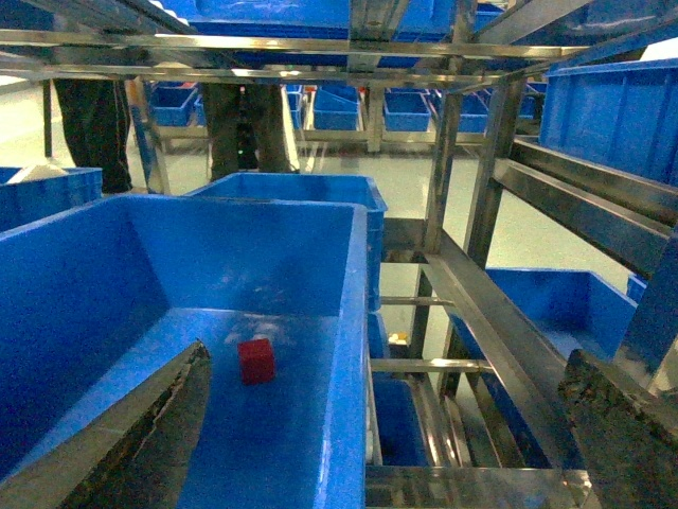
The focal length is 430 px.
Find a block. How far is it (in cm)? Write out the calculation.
Position in the image: (257, 361)
Endpoints: (254, 340), (259, 383)
Size in the image = √((259 − 254)² + (383 − 340)²) = 43 px
Actual size ≈ 4.7 cm
Distance = focal length × actual size / size in the image = 430 × 4.7 / 43 = 47.0 cm
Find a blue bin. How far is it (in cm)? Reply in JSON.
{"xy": [140, 246], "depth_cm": 60.2}
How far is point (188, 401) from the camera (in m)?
0.086
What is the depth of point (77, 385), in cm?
46.5
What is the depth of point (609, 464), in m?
0.084
